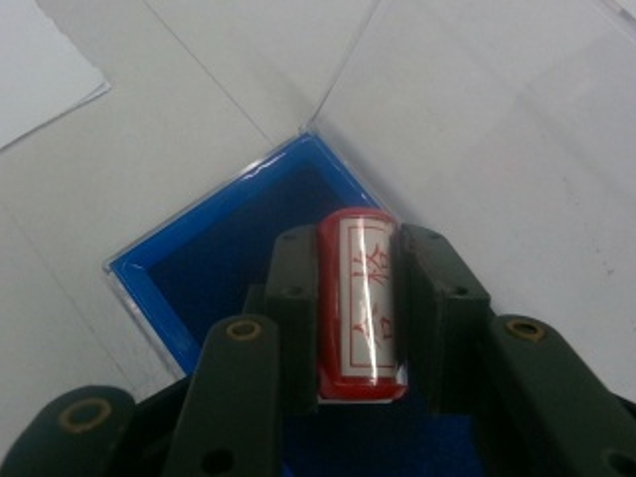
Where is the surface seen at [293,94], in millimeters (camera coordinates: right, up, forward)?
(-10, 60, 179)

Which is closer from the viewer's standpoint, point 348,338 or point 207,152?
point 348,338

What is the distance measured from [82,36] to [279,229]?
12.2 cm

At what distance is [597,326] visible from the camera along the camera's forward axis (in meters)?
0.162

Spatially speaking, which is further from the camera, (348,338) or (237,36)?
(237,36)

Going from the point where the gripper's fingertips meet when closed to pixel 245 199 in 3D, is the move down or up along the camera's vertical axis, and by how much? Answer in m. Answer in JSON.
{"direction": "up", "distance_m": 0.019}

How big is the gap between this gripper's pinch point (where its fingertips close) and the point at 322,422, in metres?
0.051

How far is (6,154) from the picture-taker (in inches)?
6.28

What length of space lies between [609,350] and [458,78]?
0.125 meters

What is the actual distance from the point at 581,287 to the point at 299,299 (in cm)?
13.9

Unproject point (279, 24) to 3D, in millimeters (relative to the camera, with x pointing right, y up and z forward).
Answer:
(-17, 94, 189)

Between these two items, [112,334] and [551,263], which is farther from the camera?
[551,263]

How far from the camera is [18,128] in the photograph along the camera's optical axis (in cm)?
16.3

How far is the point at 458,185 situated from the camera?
0.570 feet

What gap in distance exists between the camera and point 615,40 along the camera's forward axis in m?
0.206

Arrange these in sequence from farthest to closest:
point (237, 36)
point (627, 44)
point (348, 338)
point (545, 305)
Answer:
1. point (627, 44)
2. point (237, 36)
3. point (545, 305)
4. point (348, 338)

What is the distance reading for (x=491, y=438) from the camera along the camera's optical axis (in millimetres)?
69

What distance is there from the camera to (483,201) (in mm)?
173

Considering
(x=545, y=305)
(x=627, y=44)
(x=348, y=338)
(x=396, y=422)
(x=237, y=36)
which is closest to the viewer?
(x=348, y=338)

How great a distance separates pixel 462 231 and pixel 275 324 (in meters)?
0.116

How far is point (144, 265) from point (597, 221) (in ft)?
0.569

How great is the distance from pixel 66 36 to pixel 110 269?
0.110m

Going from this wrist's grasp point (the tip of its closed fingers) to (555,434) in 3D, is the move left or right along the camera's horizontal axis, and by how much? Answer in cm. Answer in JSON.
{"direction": "right", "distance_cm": 1.8}

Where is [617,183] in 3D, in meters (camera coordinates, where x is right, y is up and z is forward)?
(0.127, 0.023, 0.181)

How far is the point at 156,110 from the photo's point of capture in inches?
6.73

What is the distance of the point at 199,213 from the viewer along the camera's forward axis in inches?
5.59

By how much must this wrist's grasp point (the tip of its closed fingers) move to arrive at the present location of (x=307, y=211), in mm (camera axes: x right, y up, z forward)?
(-13, 16, 35)
